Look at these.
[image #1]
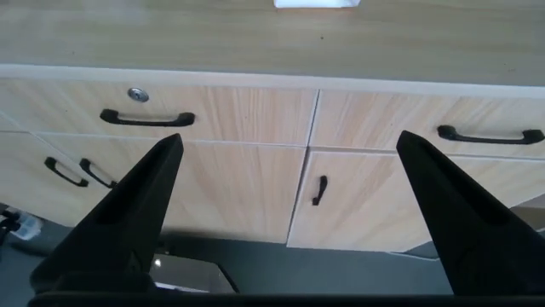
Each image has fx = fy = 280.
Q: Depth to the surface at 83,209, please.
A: 838 millimetres.
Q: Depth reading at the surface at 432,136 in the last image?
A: 389 millimetres.
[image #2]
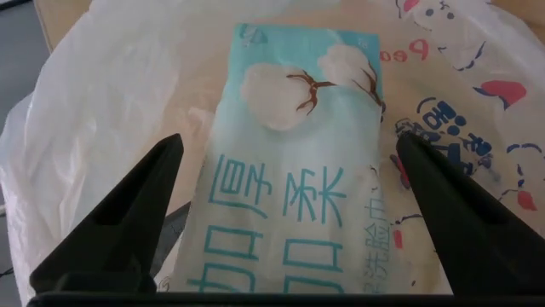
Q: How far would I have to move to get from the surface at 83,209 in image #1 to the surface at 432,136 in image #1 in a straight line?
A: 939 millimetres.
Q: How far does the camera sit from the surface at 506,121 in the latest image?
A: 188 millimetres.
